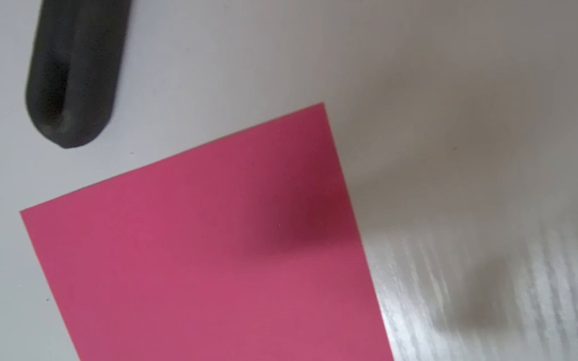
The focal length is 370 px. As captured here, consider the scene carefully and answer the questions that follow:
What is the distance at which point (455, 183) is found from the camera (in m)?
0.103

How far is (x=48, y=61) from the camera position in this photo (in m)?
0.127

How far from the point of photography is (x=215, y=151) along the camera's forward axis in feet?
0.417

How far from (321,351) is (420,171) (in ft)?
0.221

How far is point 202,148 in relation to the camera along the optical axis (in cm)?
12.9

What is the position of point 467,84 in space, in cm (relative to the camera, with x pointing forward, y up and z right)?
(9.7, 2.3, 4.6)

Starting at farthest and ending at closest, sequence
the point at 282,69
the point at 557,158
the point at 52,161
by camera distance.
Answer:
1. the point at 52,161
2. the point at 282,69
3. the point at 557,158

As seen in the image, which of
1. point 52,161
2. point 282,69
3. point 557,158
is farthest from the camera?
point 52,161

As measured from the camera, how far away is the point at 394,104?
104 millimetres

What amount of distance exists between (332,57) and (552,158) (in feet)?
0.204

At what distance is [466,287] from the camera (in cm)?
10.7

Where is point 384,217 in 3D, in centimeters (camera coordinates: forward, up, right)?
(11.1, -1.0, 2.9)

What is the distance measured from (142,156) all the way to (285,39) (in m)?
0.066

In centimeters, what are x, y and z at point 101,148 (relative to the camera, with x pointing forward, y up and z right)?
(14.4, 1.1, -7.1)

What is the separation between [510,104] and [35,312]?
21.0 cm

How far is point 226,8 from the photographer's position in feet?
0.381

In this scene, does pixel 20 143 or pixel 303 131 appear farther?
pixel 20 143

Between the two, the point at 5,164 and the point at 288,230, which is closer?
the point at 288,230

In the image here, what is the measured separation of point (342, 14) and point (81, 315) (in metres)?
0.160

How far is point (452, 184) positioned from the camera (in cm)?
10.3

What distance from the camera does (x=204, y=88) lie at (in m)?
0.124

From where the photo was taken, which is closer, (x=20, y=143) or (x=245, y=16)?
(x=245, y=16)

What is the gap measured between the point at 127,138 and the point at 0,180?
75 millimetres
